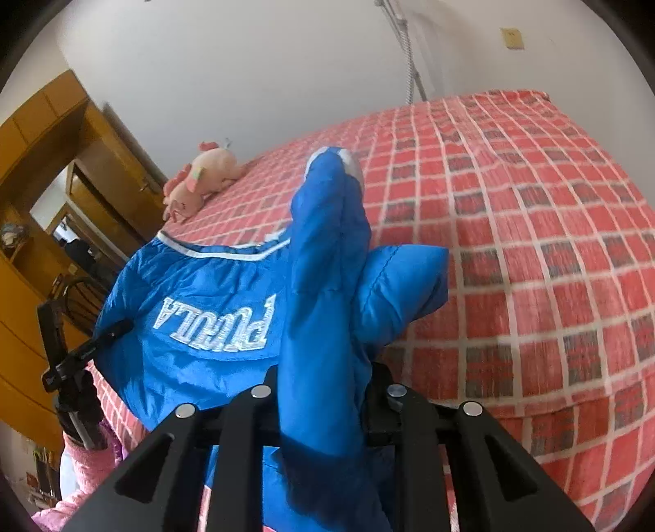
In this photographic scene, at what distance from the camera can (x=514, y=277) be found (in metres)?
0.190

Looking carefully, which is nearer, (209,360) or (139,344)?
(209,360)

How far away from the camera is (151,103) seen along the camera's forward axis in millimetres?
1031

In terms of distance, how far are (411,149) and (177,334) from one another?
0.469 metres

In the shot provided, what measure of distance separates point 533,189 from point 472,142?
0.540ft

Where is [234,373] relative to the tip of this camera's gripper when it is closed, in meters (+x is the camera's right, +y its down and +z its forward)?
(-0.083, 0.046, 0.070)

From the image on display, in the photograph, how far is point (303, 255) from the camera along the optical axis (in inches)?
3.78

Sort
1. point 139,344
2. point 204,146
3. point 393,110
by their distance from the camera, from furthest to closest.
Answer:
point 204,146 > point 393,110 > point 139,344

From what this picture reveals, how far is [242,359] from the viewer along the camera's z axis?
21.2cm

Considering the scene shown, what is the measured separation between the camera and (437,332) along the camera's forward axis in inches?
7.89

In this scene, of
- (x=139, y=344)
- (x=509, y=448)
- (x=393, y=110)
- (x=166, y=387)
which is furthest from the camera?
(x=393, y=110)

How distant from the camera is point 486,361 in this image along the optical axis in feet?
0.537

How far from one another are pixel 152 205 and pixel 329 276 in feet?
7.507

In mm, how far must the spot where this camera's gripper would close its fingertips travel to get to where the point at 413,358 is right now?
103

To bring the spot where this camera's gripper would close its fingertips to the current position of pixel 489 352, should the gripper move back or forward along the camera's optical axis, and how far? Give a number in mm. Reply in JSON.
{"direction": "forward", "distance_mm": 37}

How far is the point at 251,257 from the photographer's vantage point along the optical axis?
309 mm

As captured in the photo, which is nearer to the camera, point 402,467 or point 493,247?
point 402,467

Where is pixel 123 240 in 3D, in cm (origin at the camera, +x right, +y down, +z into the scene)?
(-303.5, -56.6, 280.3)

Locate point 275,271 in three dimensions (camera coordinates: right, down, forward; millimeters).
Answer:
(-59, -8, 279)

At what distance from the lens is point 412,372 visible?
190 mm

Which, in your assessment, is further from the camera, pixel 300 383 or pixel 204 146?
pixel 204 146

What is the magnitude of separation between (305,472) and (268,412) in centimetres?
2.4

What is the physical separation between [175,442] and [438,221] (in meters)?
0.305

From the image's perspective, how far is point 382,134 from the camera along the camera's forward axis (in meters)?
0.491

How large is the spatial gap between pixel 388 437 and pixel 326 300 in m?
0.052

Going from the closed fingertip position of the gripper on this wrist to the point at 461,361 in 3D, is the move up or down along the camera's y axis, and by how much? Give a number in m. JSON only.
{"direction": "down", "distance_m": 0.030}

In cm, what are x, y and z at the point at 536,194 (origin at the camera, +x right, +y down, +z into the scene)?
(26.3, -10.6, 22.1)
